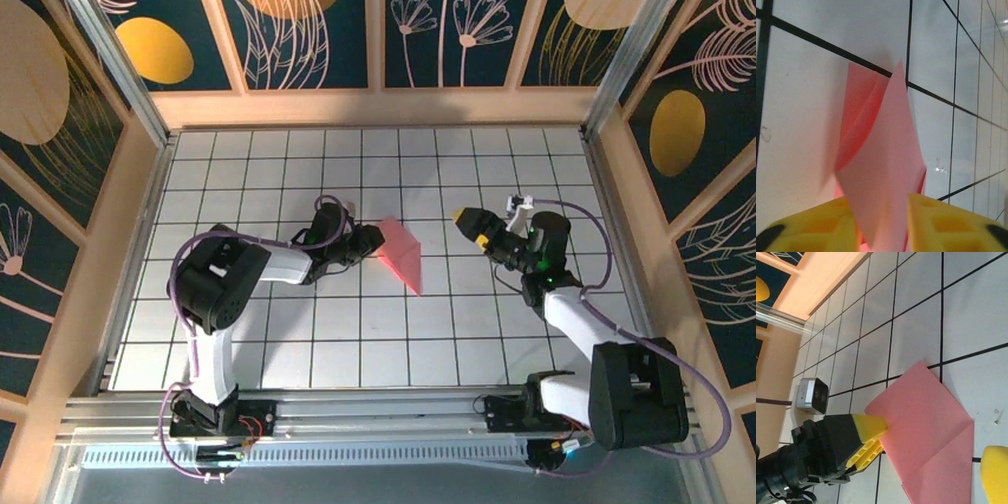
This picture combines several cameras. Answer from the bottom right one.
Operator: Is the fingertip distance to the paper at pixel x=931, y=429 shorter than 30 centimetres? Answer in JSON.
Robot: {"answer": true}
